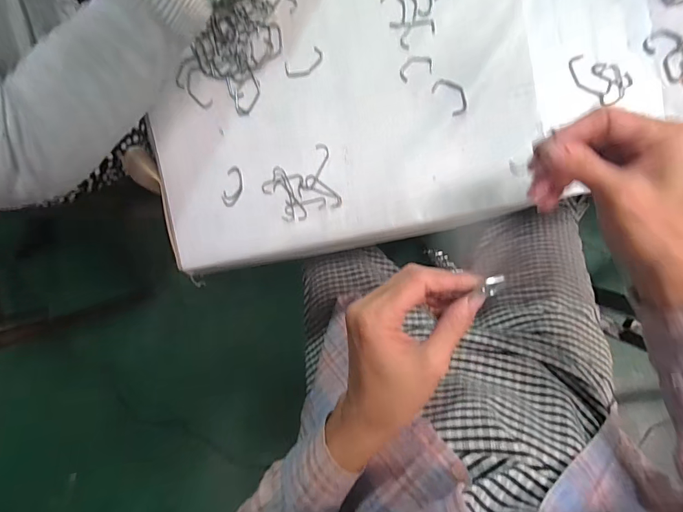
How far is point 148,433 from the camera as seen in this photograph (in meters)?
1.697

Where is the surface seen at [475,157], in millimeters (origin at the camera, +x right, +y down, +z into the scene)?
(124, -91, 353)

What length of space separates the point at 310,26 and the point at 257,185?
161 mm

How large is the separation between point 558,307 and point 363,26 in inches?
14.72

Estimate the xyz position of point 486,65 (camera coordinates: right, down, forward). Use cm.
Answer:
(13.3, -17.4, 34.4)

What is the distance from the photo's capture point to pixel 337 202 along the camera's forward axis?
1.239 feet

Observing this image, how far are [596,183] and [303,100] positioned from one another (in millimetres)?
263

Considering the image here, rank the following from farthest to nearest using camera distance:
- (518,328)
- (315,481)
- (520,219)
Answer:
(520,219)
(518,328)
(315,481)

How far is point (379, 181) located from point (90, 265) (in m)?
1.350

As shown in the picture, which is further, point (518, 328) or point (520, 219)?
point (520, 219)

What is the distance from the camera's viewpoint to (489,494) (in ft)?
0.926

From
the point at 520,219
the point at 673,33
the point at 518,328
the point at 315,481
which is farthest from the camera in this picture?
the point at 520,219

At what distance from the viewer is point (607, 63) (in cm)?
33.1

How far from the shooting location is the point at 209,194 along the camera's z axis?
395 millimetres

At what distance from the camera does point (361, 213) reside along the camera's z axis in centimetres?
37.5

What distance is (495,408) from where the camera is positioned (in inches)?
13.74

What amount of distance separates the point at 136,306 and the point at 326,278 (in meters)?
1.253

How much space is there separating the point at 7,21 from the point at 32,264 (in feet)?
3.590

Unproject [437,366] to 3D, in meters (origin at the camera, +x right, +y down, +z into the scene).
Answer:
(0.061, 0.069, 0.253)

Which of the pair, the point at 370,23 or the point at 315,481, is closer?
the point at 315,481

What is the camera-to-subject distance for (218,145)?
1.273 ft

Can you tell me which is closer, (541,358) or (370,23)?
(370,23)

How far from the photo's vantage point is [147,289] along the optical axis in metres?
1.517
